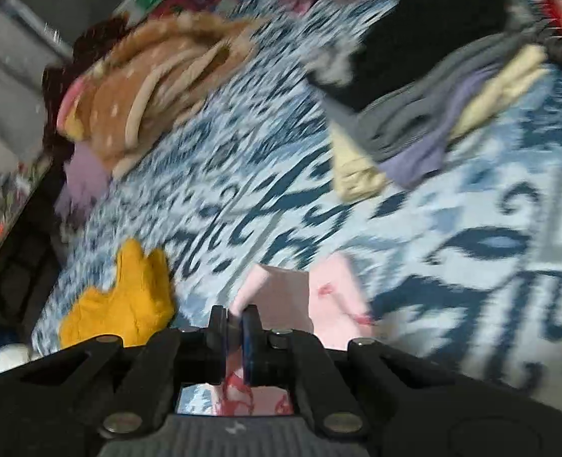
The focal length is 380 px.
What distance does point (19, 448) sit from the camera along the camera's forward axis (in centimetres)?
3.9

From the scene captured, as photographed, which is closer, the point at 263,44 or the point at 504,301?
the point at 504,301

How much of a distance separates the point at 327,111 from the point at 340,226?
122mm

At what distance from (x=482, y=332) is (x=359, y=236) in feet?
0.511

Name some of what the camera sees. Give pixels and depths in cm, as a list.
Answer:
- brown spotted blanket (157, 81): 90.8 cm

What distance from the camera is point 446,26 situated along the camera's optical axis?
288 millimetres

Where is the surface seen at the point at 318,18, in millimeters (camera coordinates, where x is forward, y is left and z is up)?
(839, -108, 524)

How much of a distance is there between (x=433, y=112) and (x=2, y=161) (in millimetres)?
2208

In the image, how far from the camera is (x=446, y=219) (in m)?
0.295

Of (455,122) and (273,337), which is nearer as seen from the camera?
(273,337)

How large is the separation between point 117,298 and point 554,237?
50.8 cm

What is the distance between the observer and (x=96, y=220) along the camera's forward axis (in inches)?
40.51

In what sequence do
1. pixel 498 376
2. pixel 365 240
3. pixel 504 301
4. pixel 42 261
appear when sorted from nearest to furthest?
pixel 498 376, pixel 504 301, pixel 365 240, pixel 42 261

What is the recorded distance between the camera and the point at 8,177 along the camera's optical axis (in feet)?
5.635

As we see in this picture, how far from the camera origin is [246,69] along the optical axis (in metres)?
0.937

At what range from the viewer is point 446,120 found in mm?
302

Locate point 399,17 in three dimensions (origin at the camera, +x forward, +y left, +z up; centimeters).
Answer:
(33.0, -12.9, 21.3)

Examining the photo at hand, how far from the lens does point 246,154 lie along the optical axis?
0.614 metres
